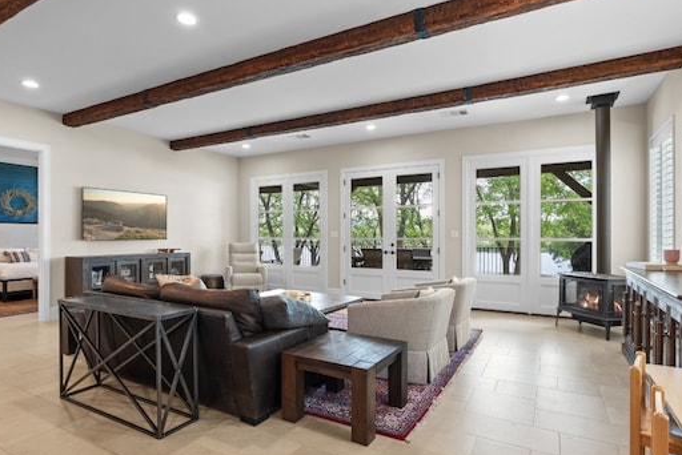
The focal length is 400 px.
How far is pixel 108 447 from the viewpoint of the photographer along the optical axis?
2.23 metres

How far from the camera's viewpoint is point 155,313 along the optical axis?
242cm

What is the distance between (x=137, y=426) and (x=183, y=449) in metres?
0.43

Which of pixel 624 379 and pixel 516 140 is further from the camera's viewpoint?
pixel 516 140

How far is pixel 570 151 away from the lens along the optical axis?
217 inches

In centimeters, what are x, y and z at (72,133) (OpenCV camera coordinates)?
(-383, -133, 590)

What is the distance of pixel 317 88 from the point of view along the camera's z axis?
470 centimetres

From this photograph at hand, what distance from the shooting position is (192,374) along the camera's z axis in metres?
2.67

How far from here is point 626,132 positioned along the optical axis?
16.9 feet

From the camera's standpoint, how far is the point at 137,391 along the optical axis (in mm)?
3038

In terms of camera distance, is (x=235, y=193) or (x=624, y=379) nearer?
(x=624, y=379)

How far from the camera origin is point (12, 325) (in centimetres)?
523

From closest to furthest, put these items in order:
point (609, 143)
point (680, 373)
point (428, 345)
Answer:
point (680, 373) → point (428, 345) → point (609, 143)

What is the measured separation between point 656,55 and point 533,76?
39.9 inches

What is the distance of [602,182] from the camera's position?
15.6 feet

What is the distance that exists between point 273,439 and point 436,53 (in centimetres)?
343

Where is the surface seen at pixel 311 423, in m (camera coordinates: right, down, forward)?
(-0.19, 1.24, 2.49)

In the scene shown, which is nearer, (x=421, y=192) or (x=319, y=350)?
(x=319, y=350)

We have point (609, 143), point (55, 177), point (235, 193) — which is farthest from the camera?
point (235, 193)

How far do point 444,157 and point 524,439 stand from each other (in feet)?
15.7

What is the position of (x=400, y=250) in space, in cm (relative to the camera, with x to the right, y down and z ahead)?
(102, 41, 687)

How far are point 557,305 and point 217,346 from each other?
187 inches

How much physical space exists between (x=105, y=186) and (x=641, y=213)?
753 cm
